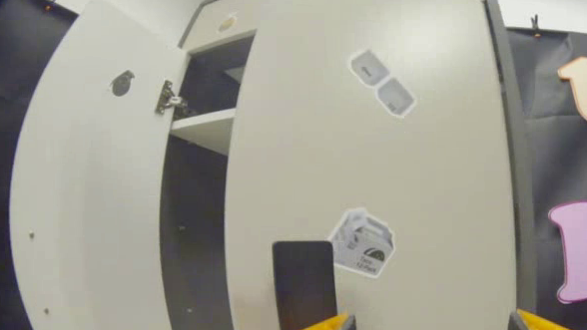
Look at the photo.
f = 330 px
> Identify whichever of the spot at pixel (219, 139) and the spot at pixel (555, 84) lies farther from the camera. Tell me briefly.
The spot at pixel (555, 84) is more distant.
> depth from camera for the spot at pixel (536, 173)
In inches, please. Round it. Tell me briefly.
That's 26 inches.
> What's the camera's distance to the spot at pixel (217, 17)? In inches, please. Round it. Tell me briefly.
21 inches, roughly.
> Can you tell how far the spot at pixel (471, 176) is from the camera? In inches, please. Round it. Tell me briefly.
I'd say 10 inches.
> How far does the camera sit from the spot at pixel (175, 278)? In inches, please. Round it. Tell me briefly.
Roughly 19 inches.
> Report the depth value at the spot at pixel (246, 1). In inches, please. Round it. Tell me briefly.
It's roughly 20 inches from the lens.
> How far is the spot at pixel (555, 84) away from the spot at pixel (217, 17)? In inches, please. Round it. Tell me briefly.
Best guess: 38 inches.
